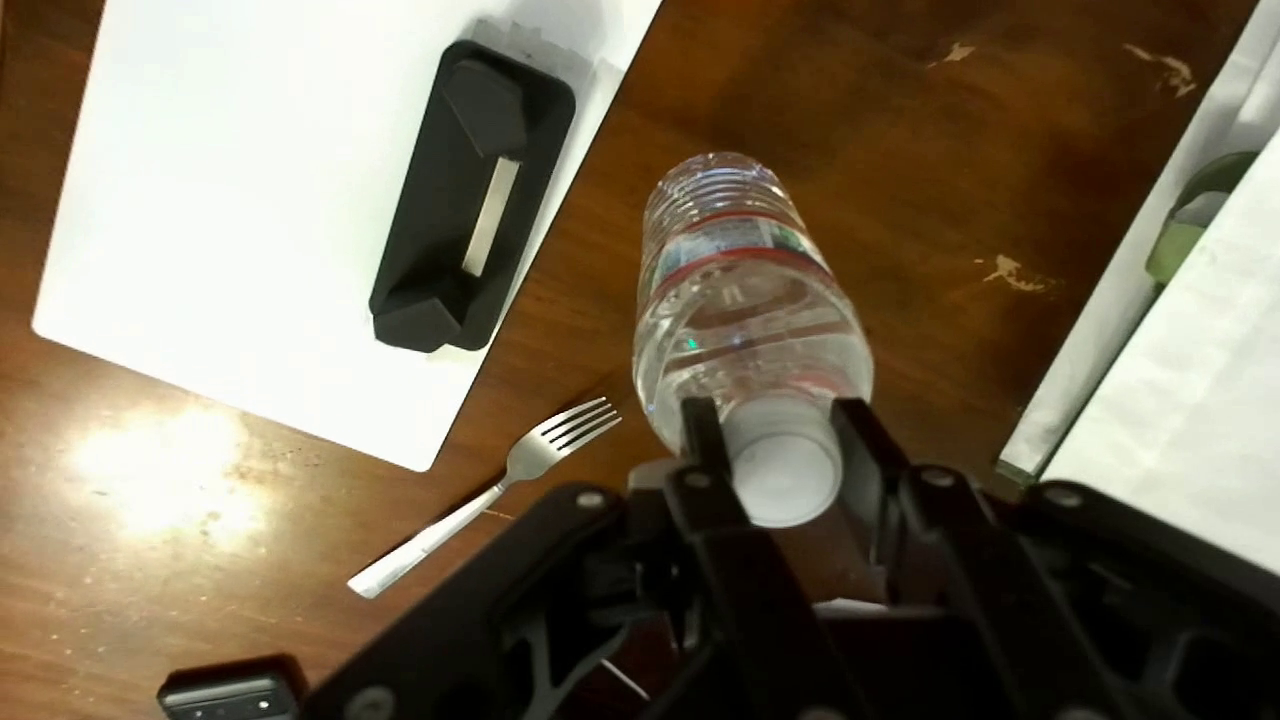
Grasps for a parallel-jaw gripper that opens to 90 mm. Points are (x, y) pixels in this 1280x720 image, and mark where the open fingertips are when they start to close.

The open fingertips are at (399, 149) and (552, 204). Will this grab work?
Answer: Yes

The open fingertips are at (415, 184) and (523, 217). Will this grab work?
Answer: No

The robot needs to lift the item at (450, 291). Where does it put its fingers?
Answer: [[383, 168], [552, 231]]

